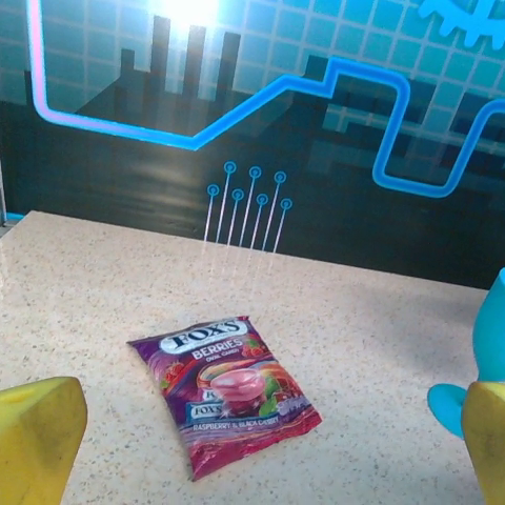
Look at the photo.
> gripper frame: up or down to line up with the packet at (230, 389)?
down
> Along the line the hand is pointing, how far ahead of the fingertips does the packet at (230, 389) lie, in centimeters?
20.6 cm
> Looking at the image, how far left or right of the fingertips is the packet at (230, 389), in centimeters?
left 3.8 cm
